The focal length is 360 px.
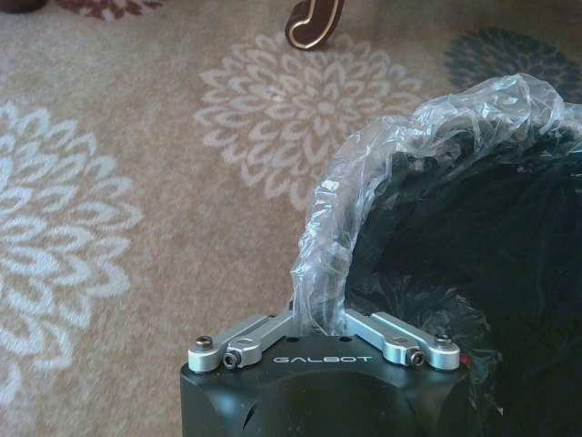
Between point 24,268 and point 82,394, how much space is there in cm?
17.7

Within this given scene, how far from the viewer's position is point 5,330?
41.1cm

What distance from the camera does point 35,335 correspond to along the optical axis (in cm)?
41.4

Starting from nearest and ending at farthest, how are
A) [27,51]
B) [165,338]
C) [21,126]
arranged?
[165,338] → [21,126] → [27,51]

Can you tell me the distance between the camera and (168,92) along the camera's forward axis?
24.22 inches

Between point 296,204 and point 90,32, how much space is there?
1.661 feet

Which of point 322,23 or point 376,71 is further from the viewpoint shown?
point 376,71

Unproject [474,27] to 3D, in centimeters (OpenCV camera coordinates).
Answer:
(43.7, -47.1, 85.5)

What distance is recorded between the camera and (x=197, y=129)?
1.928 feet

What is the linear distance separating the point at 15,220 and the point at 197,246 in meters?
0.241

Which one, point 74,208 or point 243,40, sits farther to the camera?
point 243,40

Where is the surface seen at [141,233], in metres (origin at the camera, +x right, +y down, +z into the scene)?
(-0.208, 0.014, 0.491)

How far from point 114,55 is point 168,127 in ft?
0.633

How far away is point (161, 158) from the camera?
1.808 feet

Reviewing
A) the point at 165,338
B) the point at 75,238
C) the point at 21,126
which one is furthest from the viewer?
the point at 21,126

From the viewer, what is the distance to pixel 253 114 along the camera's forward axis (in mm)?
621

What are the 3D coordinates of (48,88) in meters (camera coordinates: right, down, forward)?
(-0.398, -0.220, 0.579)

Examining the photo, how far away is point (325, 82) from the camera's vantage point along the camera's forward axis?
27.04 inches

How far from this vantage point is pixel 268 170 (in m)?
0.572

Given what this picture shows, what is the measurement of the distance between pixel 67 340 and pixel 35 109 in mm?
373

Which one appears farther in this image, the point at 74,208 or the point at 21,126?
the point at 21,126

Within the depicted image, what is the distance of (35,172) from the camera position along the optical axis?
19.97 inches

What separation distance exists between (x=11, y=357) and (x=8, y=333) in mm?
28
